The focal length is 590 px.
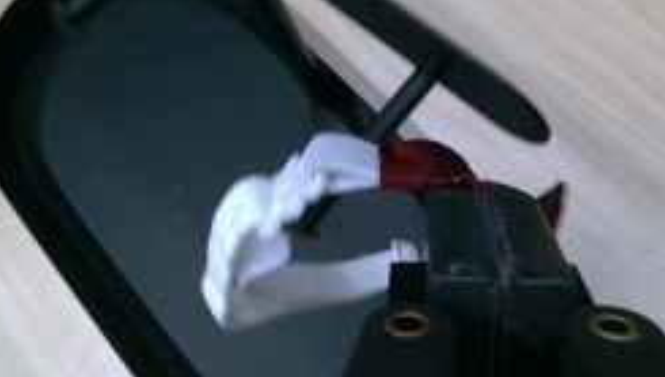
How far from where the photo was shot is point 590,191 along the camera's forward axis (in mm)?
271

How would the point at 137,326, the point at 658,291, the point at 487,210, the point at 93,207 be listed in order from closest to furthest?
the point at 487,210 < the point at 658,291 < the point at 137,326 < the point at 93,207

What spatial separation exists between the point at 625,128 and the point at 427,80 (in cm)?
20.9

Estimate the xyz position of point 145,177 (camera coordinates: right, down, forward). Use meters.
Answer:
(-0.095, -0.006, 0.321)

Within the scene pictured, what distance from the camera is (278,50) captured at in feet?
1.052

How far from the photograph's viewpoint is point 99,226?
0.319 m

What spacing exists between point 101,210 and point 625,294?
0.262 m

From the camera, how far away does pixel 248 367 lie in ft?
0.922

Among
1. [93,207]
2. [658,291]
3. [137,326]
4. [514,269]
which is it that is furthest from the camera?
[93,207]

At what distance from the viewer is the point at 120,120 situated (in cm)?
33.3

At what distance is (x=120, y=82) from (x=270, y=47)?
85mm

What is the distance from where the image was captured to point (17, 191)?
0.334m

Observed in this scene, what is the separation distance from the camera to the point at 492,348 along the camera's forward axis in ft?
0.254

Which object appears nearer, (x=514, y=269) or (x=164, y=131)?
(x=514, y=269)

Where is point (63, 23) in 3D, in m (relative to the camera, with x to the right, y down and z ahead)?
(-0.055, -0.034, 0.131)

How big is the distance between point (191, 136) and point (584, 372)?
282 millimetres

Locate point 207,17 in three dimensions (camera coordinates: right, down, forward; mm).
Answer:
(-68, -95, 339)

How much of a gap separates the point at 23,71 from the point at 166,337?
0.575 ft

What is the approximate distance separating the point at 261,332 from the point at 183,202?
0.079m

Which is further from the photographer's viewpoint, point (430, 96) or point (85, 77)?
point (85, 77)

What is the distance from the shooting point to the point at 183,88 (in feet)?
1.084

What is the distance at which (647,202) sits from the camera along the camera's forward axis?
263mm

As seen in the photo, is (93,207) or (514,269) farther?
(93,207)
